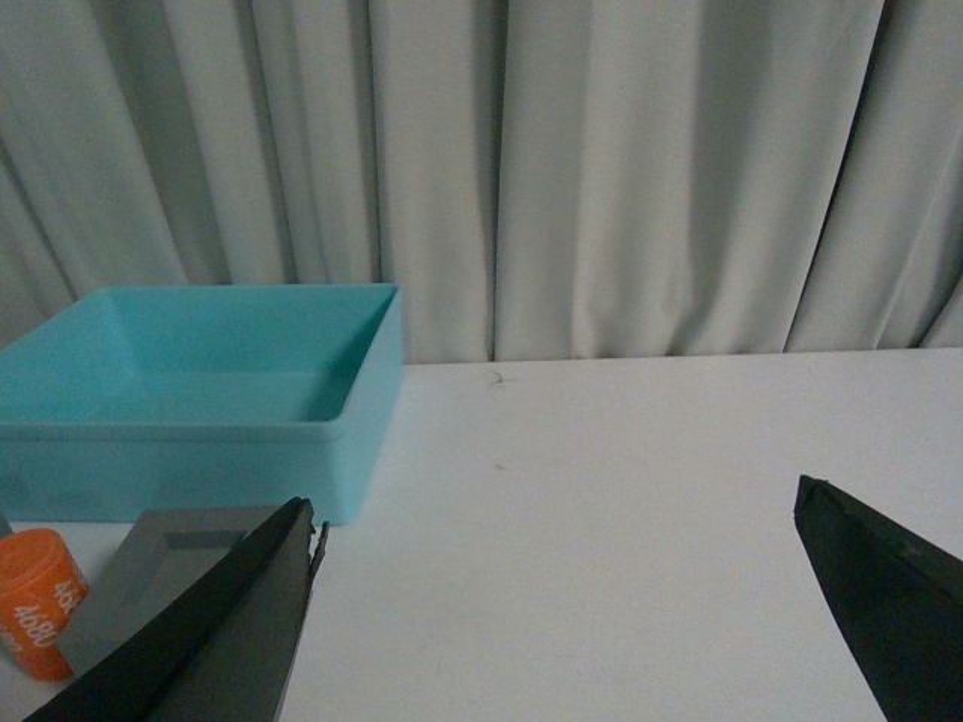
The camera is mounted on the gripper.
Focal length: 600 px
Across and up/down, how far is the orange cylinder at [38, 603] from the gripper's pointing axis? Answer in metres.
In the gripper frame, pointing the fingers straight at the orange cylinder at [38, 603] calls for a shift of 0.251 metres to the left and 0.205 metres down.

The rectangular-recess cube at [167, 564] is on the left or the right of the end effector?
Easy: left.

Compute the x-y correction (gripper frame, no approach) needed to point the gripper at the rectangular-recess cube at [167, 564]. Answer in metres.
It's 0.190 metres to the left and 0.200 metres down.

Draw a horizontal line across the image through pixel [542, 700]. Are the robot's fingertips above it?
Yes.

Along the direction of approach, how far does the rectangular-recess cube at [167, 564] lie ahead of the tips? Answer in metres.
About 0.163 metres.

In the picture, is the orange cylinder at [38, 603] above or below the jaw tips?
The orange cylinder at [38, 603] appears below the jaw tips in the picture.

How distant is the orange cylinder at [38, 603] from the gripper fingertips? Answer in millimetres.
Roughly 353 millimetres.

